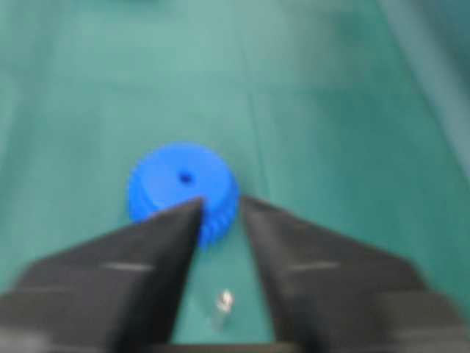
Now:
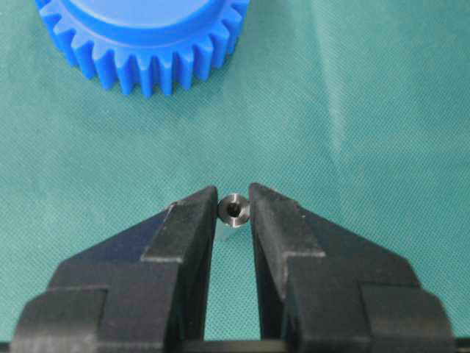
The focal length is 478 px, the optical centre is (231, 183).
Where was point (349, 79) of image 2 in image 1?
hidden
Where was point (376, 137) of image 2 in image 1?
hidden
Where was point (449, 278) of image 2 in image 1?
out of view
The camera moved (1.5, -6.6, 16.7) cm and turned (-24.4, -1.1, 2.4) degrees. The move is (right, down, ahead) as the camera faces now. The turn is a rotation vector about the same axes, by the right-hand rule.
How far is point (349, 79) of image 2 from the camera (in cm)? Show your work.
Match in image 1: hidden, so can't triangulate
Estimated depth: about 21.9 cm
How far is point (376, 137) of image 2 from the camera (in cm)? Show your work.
Match in image 1: hidden, so can't triangulate
Estimated depth: about 21.3 cm
